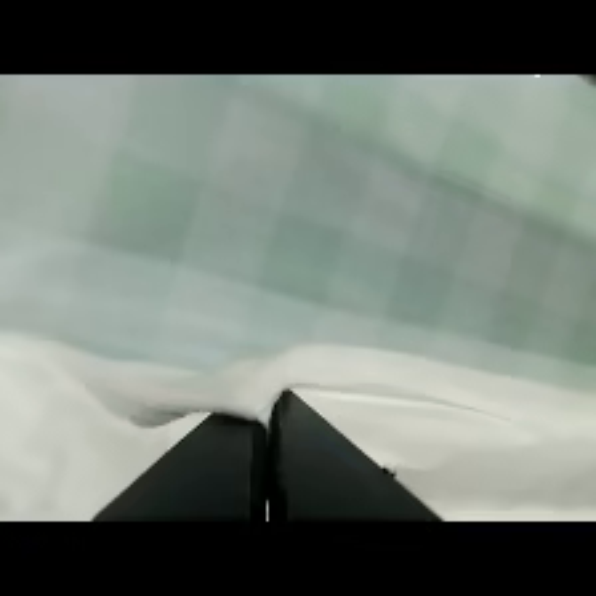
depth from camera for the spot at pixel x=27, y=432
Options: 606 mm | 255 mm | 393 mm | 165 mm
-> 255 mm
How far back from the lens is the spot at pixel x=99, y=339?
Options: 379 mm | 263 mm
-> 263 mm
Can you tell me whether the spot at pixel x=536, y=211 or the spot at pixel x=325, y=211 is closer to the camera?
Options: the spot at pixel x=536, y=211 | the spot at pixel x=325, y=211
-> the spot at pixel x=325, y=211
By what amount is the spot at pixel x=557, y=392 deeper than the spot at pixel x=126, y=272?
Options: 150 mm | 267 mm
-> 150 mm
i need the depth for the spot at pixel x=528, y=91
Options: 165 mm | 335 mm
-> 335 mm
